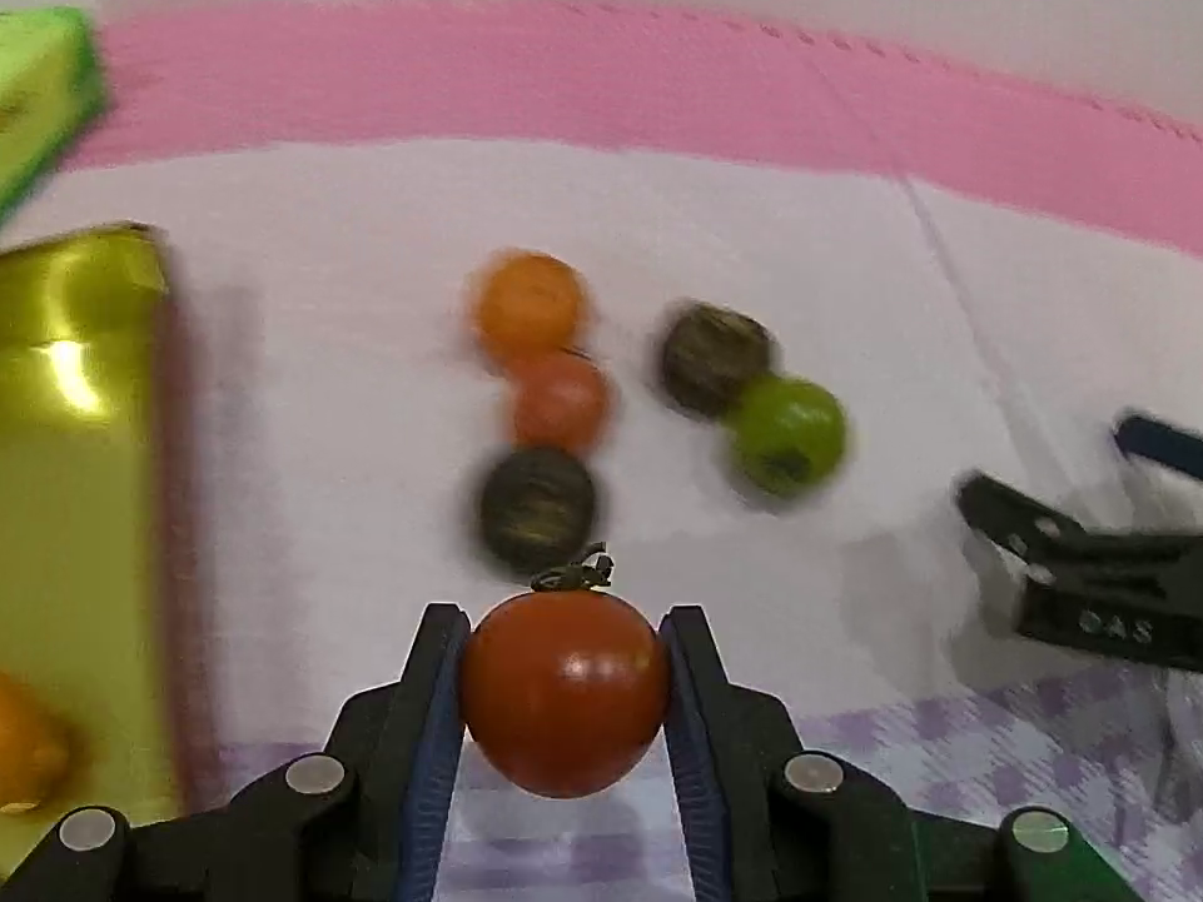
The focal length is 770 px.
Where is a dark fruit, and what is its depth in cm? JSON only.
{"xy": [712, 352], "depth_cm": 24.7}
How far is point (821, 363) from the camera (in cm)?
27.8
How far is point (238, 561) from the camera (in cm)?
20.9
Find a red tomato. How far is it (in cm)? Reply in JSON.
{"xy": [560, 673], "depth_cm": 10.2}
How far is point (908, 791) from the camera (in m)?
0.194
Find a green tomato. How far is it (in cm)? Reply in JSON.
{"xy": [790, 430], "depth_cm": 22.3}
